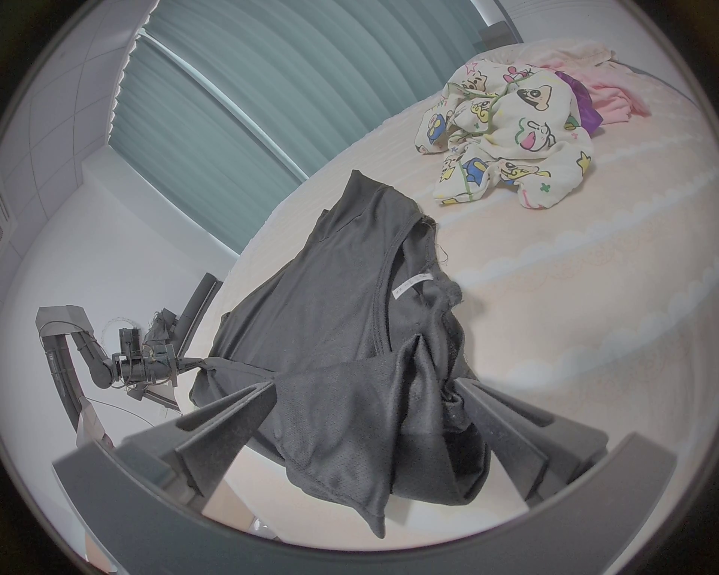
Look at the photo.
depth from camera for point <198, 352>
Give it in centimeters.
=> 57.5 centimeters.
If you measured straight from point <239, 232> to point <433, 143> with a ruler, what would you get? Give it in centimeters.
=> 247.2 centimeters.
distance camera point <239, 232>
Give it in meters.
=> 2.106 meters.
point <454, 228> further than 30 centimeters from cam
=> No.
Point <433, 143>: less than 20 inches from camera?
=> Yes.
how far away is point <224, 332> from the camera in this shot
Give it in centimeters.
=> 41.2 centimeters.
